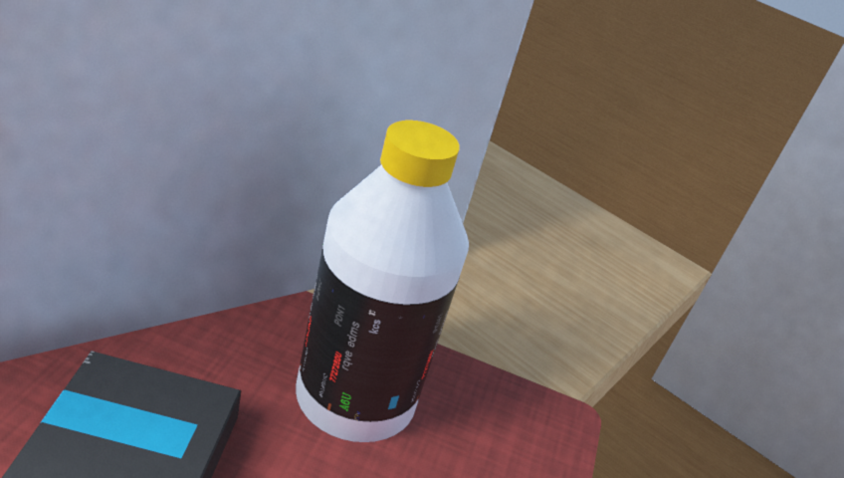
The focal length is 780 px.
how much farther is pixel (249, 295) compared to the bottle at (383, 289)
A rough figure will do.
4 inches
how much farther is pixel (716, 69) compared to pixel (142, 366)
A rough figure will do.
111 inches
how much farther is pixel (355, 178) compared to pixel (372, 373)
A rough figure will do.
3 inches
